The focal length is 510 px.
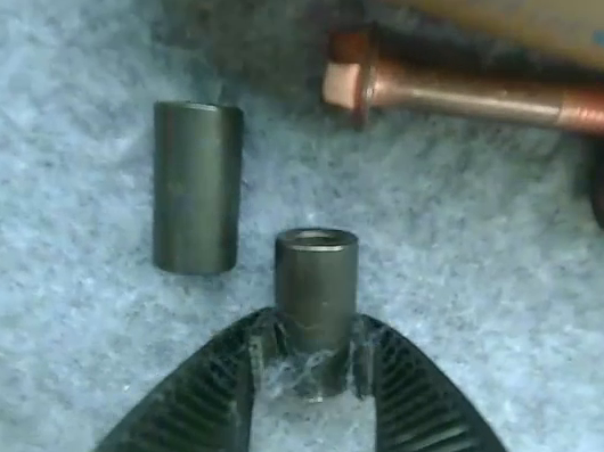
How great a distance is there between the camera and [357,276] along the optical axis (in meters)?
0.10

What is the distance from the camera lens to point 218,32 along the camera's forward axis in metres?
0.11

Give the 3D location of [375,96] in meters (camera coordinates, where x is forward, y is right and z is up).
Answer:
(0.090, 0.013, 0.023)

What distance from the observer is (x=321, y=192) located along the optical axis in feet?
0.36

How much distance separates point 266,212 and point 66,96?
0.05 m

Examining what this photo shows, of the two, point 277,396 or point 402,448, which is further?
point 277,396

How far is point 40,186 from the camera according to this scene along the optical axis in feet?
0.39

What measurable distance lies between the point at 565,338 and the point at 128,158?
10.2cm

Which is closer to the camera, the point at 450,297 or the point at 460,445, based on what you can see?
the point at 460,445

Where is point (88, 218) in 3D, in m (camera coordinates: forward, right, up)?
(0.119, -0.048, 0.002)

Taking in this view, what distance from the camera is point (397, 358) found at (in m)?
0.10

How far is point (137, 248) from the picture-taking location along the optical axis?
4.67 inches

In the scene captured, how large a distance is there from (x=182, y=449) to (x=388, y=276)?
53 mm

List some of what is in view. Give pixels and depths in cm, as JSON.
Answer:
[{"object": "sleeve", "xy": [316, 282], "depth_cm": 9.8}]

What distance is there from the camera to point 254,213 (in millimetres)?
113

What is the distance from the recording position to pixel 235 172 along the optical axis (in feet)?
0.33

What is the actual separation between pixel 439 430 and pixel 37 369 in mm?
98

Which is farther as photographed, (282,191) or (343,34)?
(282,191)
